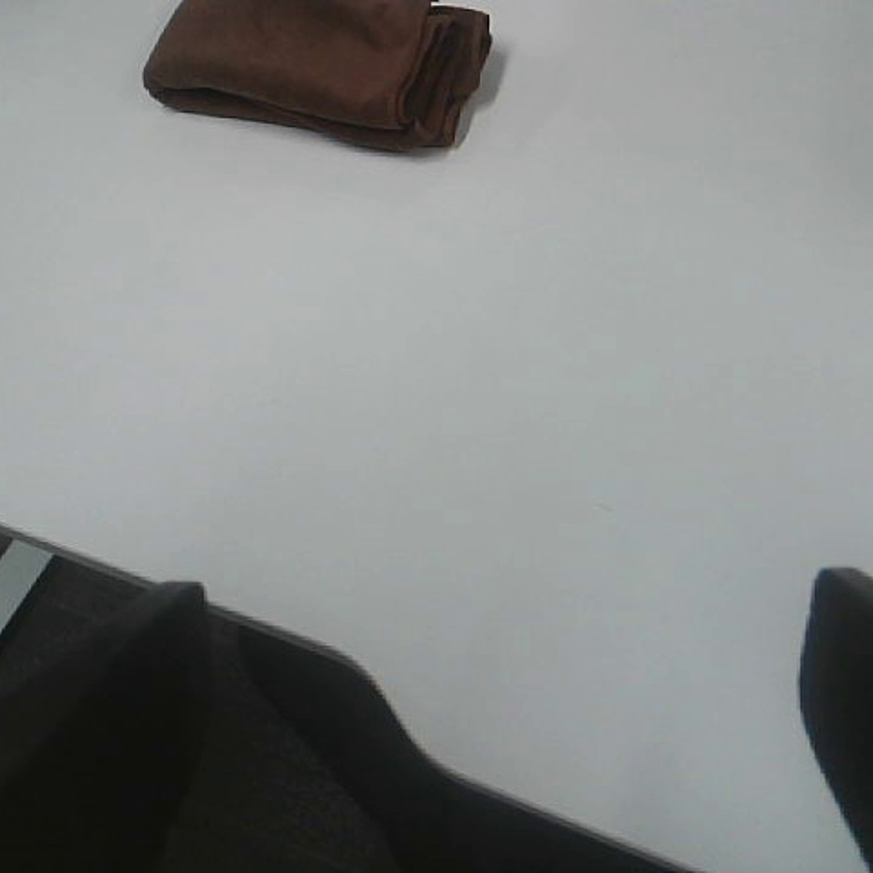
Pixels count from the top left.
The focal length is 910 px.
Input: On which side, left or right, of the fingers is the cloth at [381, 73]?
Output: left
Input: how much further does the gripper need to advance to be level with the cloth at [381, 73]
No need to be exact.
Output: 40 centimetres
